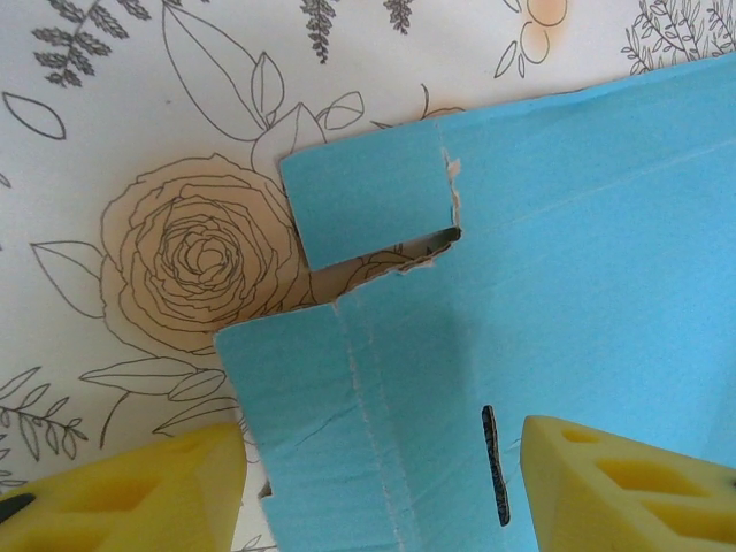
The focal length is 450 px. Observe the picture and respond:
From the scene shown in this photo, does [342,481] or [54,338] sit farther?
[342,481]

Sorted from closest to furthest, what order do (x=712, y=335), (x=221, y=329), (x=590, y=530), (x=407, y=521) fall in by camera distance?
(x=590, y=530) < (x=221, y=329) < (x=407, y=521) < (x=712, y=335)

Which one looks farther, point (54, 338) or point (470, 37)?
point (470, 37)

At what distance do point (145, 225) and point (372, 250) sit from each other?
0.045 meters

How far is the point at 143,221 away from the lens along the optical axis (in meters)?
0.081

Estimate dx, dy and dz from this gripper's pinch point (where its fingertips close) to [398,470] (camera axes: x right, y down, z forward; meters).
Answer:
(0.004, 0.011, 0.011)

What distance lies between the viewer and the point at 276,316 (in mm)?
90

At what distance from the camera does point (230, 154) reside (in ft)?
0.278

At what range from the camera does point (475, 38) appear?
0.333 feet

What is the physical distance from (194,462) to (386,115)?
7.7 centimetres

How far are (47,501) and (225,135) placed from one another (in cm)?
6.5

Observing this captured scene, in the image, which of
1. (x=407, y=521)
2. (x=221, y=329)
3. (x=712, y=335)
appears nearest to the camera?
(x=221, y=329)

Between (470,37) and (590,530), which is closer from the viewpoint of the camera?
(590,530)

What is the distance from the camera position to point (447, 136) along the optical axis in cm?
10.1

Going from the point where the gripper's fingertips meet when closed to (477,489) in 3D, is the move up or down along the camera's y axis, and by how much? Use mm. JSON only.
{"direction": "down", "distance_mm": 23}

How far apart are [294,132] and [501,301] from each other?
0.212 ft

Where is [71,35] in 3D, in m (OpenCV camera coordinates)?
(-0.048, -0.039, 0.071)

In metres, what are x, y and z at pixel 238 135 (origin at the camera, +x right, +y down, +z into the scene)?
(-0.025, -0.027, 0.085)

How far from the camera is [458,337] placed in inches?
4.27

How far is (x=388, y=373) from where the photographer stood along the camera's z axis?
9.9 cm

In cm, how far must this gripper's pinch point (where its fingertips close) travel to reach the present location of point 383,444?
0.9

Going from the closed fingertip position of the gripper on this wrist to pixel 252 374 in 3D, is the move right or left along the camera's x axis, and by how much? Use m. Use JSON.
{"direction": "left", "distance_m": 0.026}

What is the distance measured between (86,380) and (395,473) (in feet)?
0.223

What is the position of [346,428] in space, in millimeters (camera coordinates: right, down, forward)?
(-5, 33, 97)

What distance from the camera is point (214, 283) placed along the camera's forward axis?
8.8 cm

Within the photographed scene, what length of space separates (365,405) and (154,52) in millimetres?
78

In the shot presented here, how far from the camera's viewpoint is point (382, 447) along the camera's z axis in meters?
0.102
